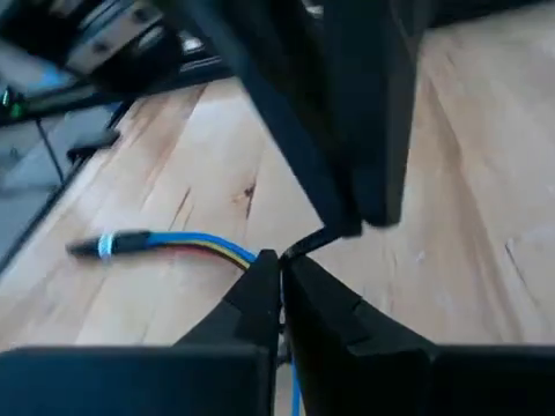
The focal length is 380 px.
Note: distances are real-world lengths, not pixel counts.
- line length point (x=553, y=88) to point (x=346, y=210): 259mm
- point (x=192, y=267) distance from lens: 219mm
- range point (x=428, y=265) to point (x=192, y=267): 127mm
- camera distance difference point (x=459, y=224) vs point (x=346, y=210): 122mm
- measured depth of point (x=126, y=35): 128mm
